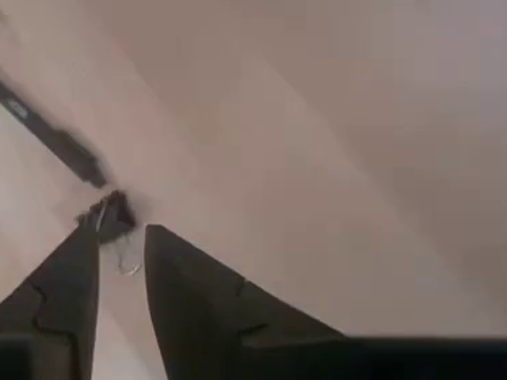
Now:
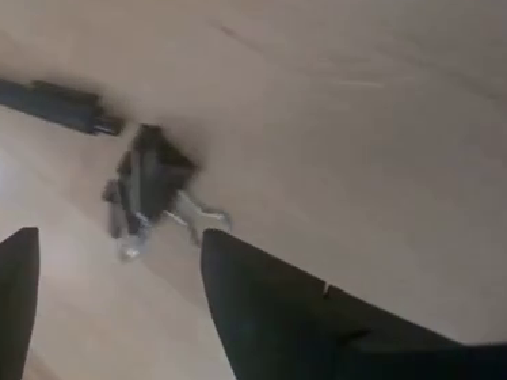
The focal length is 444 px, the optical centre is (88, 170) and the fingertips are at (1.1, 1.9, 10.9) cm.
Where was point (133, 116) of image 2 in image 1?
[112, 181]
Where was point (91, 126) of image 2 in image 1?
[85, 177]
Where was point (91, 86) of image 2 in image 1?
[95, 151]
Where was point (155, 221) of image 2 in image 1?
[101, 246]
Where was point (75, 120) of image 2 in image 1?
[76, 165]
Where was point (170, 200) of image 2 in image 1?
[115, 238]
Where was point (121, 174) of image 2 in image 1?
[92, 210]
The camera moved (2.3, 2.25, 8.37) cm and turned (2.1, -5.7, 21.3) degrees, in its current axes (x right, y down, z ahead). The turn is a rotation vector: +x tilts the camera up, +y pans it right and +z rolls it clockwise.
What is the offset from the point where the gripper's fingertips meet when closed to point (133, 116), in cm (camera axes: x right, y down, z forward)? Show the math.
Match in image 1: (112, 181)
Lens distortion: small
With the camera's turn undone = (112, 181) rotated by (-2.1, 5.7, -21.3) degrees = (161, 179)
Parallax in y = 179 − 116 = 63 px
Pixels from centre = 179 − 170 = 9 px
Depth = (focal length × move down − pixels from centre × move ahead) ÷ parallax = (444 × 2.25 − 9 × 8.37) ÷ 63 = (999 − 75.33) ÷ 63 = 923.67 ÷ 63 = 14.7 cm
Right of the camera = (x − centre x) × depth ÷ focal length = (133 − 88) × 14.7 ÷ 444 = 1.5 cm
Down from the camera = (y − centre y) × depth ÷ focal length = (116 − 170) × 14.7 ÷ 444 = -1.8 cm
From the fingertips = (right, down, depth) − fingertips = (1.5, -1.8, 14.7) − (1.1, 1.9, 10.9) = (0.4, -3.7, 3.8) cm
Between the fingers? no
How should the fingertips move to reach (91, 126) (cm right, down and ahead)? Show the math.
Match in image 1: (85, 177)
Lens distortion: small
With the camera's turn undone = (85, 177) rotated by (-2.1, 5.7, -21.3) degrees = (134, 185)
Parallax in y = 185 − 126 = 59 px
Pixels from centre = 185 − 170 = 15 px
Depth = (focal length × move down − pixels from centre × move ahead) ÷ parallax = (444 × 2.25 − 15 × 8.37) ÷ 59 = (999 − 125.55) ÷ 59 = 873.45 ÷ 59 = 14.8 cm
Right of the camera = (x − centre x) × depth ÷ focal length = (91 − 88) × 14.8 ÷ 444 = 0.1 cm
Down from the camera = (y − centre y) × depth ÷ focal length = (126 − 170) × 14.8 ÷ 444 = -1.5 cm
From the fingertips = (right, down, depth) − fingertips = (0.1, -1.5, 14.8) − (1.1, 1.9, 10.9) = (-1.0, -3.4, 3.9) cm
Between the fingers? no
